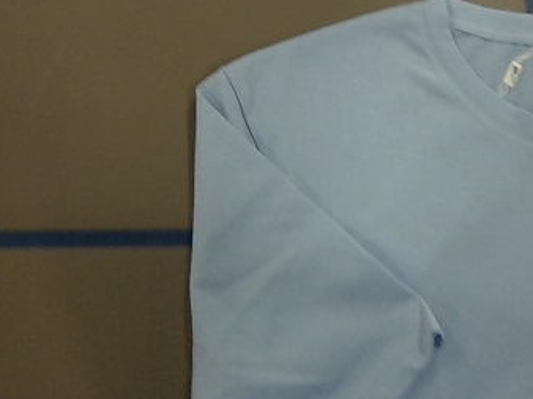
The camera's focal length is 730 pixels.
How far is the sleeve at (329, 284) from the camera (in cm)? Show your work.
Actual size ≈ 12.8 cm
Edge pixels: (191, 276), (411, 290)
Apparent size = √((411 − 191)² + (290 − 276)²) = 220 px
Depth = focal length × actual size / apparent size = 730 × 12.8 / 220 = 42.5 cm
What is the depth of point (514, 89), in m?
0.493
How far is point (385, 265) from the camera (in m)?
0.435
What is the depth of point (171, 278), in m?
0.419
